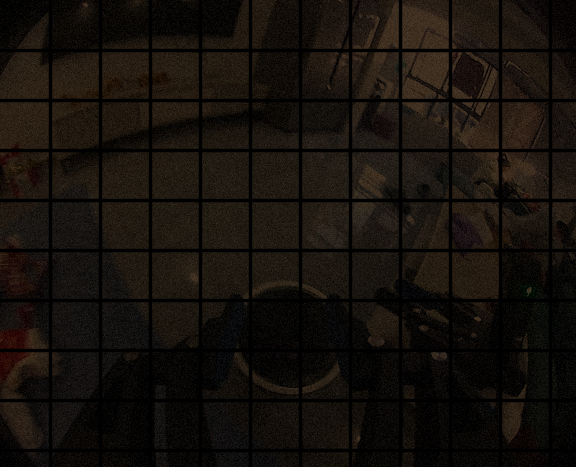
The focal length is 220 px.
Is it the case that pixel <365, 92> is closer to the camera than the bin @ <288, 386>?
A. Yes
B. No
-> B.
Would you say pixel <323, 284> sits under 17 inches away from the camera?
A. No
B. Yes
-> A.
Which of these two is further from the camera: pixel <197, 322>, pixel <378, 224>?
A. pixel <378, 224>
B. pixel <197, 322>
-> A.
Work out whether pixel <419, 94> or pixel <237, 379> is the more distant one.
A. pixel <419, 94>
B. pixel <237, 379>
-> A.
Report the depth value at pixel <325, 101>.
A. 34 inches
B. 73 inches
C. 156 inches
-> B.
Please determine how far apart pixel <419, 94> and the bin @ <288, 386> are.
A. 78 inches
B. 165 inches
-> B.
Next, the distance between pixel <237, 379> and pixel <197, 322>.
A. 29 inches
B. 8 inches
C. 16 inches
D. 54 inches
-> B.
